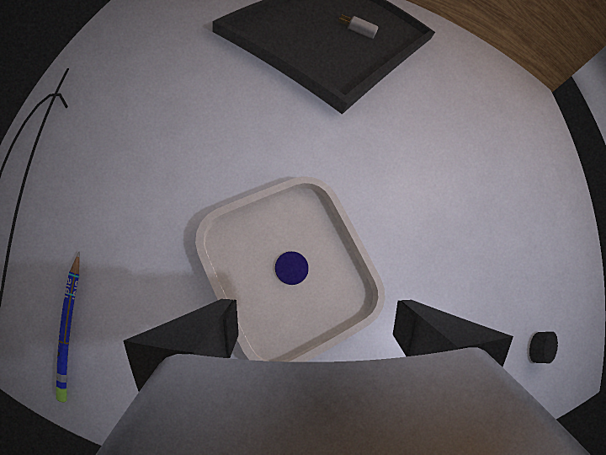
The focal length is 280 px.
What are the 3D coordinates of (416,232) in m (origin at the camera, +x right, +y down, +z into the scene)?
(0.102, 0.005, 0.236)

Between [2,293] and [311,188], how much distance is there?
306mm

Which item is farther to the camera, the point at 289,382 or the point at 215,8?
the point at 215,8

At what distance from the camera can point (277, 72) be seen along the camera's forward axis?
26.1 centimetres

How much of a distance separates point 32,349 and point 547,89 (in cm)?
102.7

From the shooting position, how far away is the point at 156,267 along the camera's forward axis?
0.18 metres

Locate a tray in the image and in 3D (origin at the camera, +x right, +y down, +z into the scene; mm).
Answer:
(273, 304), at (-21, 55, 192)

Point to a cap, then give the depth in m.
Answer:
(544,347), 0.208 m

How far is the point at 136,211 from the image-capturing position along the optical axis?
0.633 ft

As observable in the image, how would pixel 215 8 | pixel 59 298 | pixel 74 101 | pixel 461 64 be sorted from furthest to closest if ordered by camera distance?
pixel 461 64, pixel 215 8, pixel 74 101, pixel 59 298

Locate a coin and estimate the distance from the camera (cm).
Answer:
(291,268), 20.0 cm

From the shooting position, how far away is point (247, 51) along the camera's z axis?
26.4 centimetres

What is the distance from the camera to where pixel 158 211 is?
7.75 inches

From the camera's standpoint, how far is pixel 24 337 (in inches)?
5.44

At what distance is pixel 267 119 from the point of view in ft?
0.79

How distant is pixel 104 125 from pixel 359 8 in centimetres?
39.5

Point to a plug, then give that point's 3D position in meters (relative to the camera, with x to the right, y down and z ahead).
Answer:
[359,26], at (0.075, -0.266, 0.296)

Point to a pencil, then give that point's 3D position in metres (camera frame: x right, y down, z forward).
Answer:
(66, 331), at (-0.180, 0.079, 0.146)

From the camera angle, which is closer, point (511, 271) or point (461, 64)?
point (511, 271)

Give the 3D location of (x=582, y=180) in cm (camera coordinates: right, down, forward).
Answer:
(58.9, -9.9, 36.9)

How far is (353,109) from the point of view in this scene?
0.867 ft

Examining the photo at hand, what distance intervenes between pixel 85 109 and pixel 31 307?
7.79 inches
